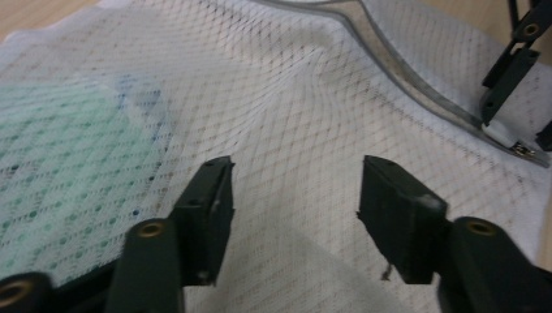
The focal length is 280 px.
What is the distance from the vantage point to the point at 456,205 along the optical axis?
0.494ft

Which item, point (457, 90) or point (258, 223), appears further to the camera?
point (457, 90)

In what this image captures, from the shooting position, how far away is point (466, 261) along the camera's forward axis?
0.057 metres

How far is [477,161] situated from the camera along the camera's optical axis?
0.538 feet

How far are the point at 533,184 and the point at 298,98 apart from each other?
0.460 ft

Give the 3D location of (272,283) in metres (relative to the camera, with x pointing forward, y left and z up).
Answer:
(0.125, 0.002, -0.056)

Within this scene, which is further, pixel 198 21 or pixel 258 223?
pixel 198 21

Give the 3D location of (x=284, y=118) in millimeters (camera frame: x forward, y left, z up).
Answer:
(160, -5, 22)

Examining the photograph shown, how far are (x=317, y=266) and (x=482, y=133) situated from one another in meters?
0.130

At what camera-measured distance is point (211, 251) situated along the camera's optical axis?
7.2cm

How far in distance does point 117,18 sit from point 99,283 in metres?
0.182

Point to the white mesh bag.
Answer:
(293,98)

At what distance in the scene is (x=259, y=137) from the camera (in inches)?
6.05

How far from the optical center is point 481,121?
172mm

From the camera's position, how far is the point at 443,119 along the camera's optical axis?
17.4 cm

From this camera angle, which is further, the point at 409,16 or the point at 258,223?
the point at 409,16

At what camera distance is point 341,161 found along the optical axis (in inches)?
6.16
